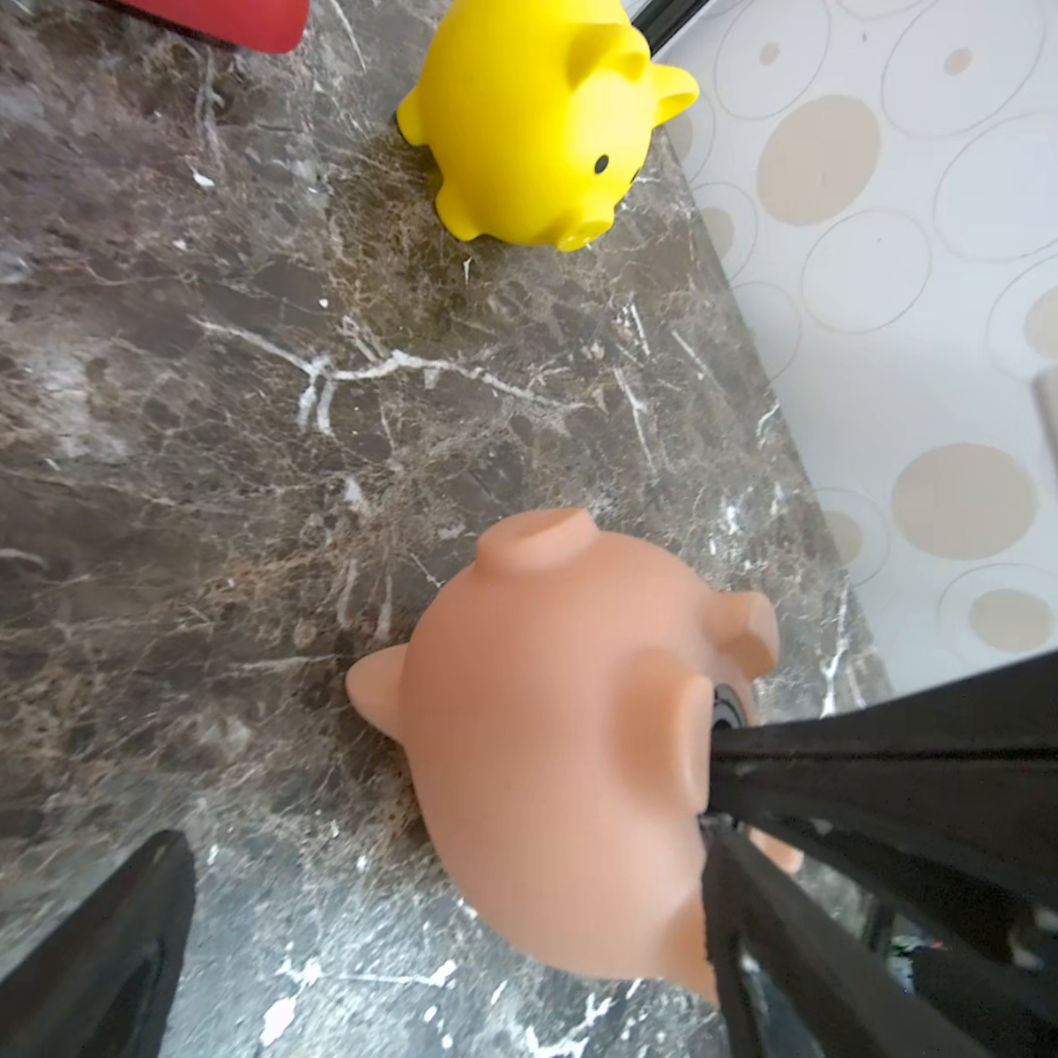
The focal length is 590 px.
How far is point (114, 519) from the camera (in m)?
0.166
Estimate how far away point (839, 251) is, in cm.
58.1
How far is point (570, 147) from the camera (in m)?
0.257
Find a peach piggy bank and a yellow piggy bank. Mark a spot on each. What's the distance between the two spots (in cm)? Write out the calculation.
Peach piggy bank: at (545, 692), depth ≈ 14.0 cm
Yellow piggy bank: at (539, 100), depth ≈ 25.0 cm
Difference in the image plane ≈ 20.6 cm
Depth difference = 25.0 - 14.0 = 11.0 cm
Total distance = √(difference in the image plane² + depth difference²) = √(20.6² + 11.0²) = 23.4 cm
